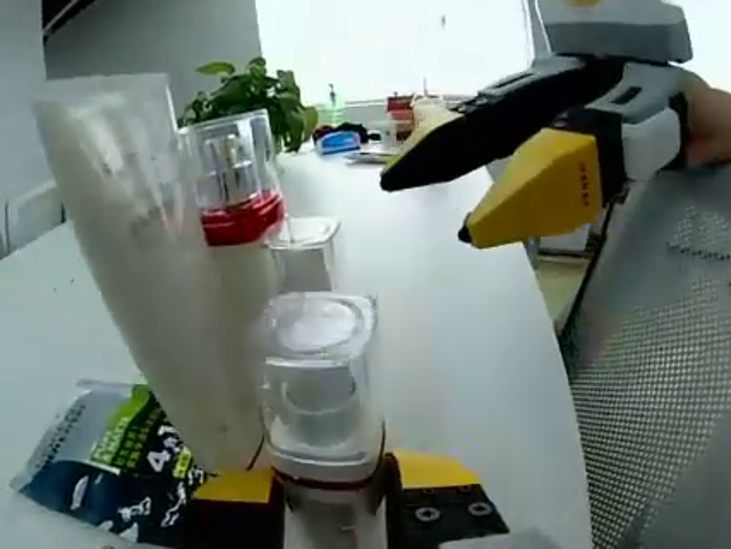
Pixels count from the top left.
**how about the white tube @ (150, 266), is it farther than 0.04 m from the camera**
Yes.

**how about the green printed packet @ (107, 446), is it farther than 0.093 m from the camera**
Yes.

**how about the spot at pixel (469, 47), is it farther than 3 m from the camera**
No.

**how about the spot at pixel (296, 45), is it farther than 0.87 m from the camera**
Yes.

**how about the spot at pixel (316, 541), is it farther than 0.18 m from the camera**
No.

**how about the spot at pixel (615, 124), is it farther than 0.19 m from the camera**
No.

